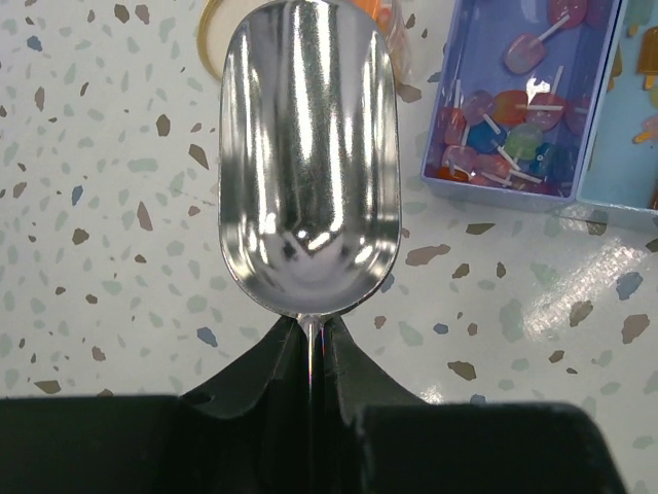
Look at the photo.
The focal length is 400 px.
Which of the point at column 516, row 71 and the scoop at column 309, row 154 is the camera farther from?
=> point at column 516, row 71
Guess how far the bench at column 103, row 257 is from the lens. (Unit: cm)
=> 35.7
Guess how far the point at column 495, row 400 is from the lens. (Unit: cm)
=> 26.6
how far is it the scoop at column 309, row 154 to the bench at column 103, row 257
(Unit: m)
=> 0.311
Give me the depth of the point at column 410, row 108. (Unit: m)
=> 0.281
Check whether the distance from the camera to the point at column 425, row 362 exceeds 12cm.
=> Yes
